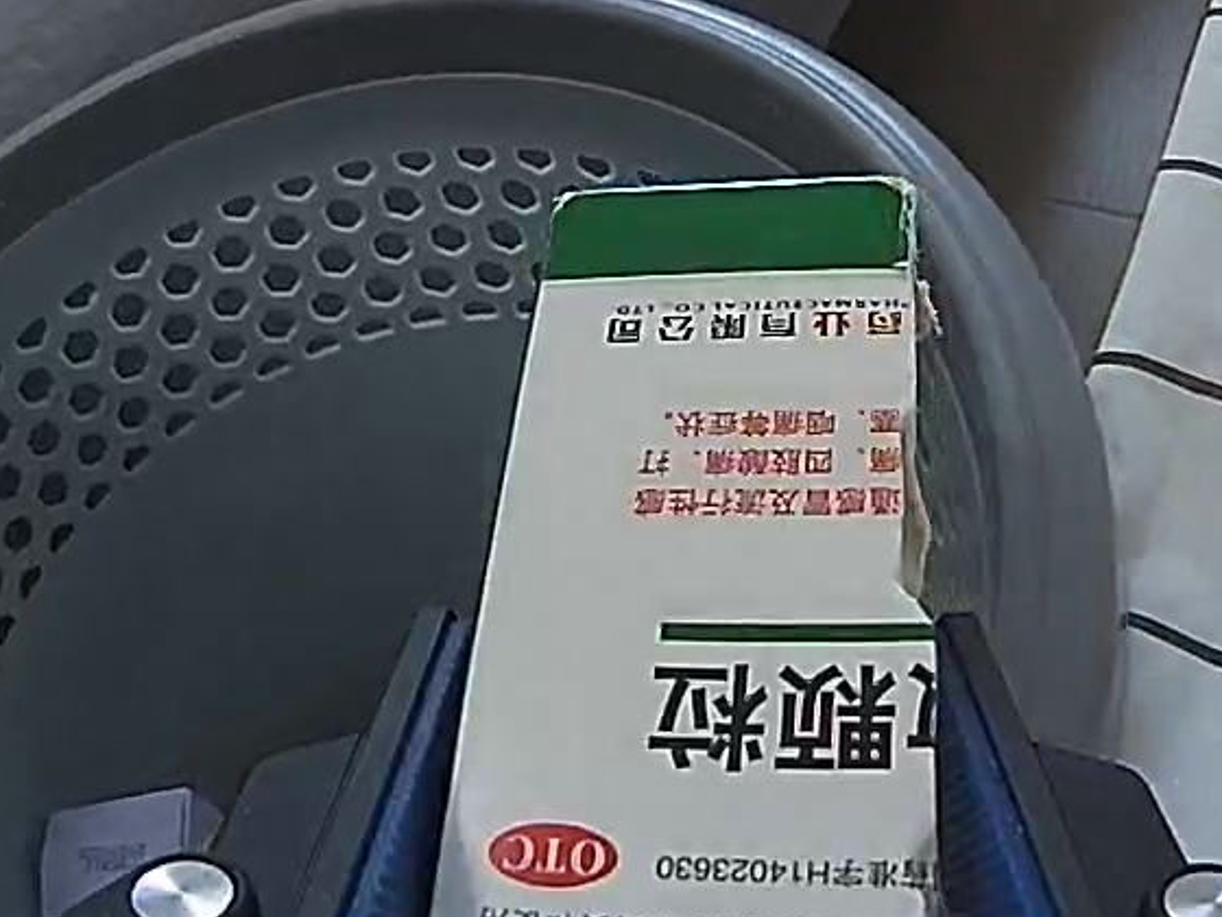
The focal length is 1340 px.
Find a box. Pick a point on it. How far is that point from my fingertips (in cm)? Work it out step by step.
Where the fingertips would meet: at (704, 678), depth ≈ 12.9 cm
Box: at (695, 723), depth ≈ 10.0 cm
Forward = object depth - fingertip depth = 10.0 - 12.9 = -2.9 cm
Right of the fingertips ≈ -0.1 cm
Down from the fingertips ≈ -0.4 cm
Total distance = √(forward² + right² + down²) = √((-2.9)² + (-0.1)² + (-0.4)²) = 2.9 cm
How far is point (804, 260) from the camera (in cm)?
12.4
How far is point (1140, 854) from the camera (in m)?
0.082
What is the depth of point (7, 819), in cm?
27.3
